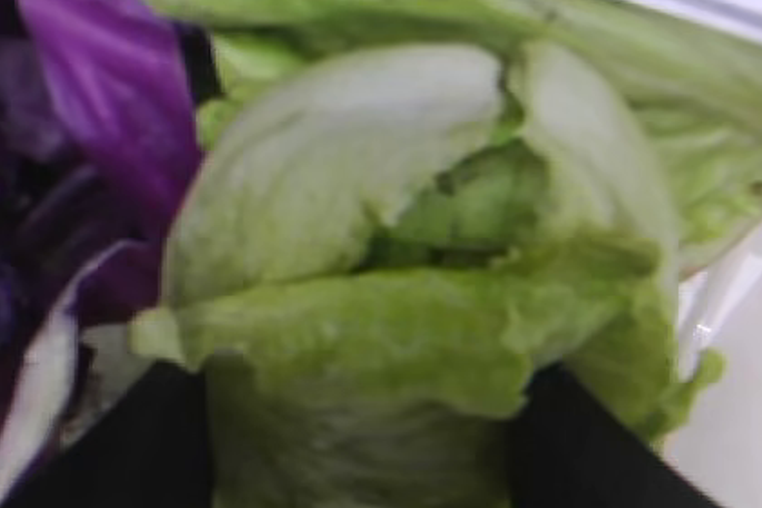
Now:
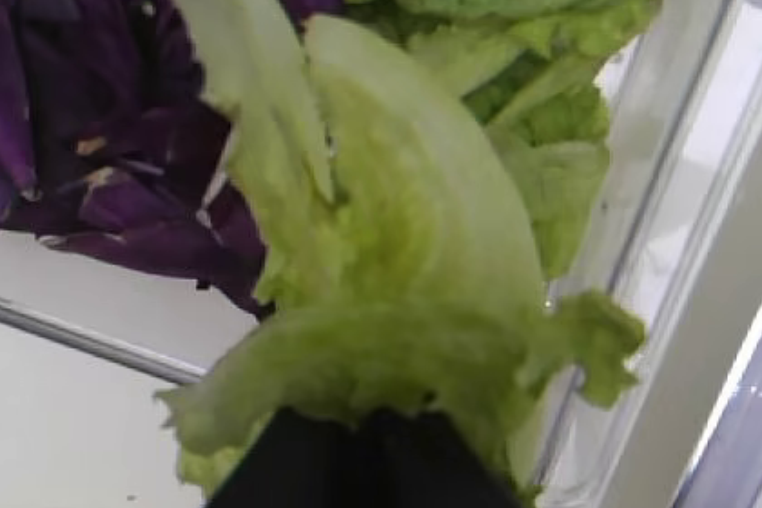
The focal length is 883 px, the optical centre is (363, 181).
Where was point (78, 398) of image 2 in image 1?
out of view
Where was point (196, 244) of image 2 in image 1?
out of view
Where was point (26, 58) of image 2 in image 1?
out of view
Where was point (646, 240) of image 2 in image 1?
out of view
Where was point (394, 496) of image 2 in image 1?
on the gripper
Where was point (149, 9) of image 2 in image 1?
out of view
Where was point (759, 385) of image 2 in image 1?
out of view
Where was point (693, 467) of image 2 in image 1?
out of view
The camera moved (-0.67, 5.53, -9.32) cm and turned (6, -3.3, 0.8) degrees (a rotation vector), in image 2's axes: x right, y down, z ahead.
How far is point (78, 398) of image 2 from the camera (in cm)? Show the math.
Same point in image 1: out of view, so can't triangulate
Depth by eye ≈ 26.2 cm
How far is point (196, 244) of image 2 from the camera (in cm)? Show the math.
Same point in image 1: out of view, so can't triangulate
Depth by eye ≈ 22.3 cm
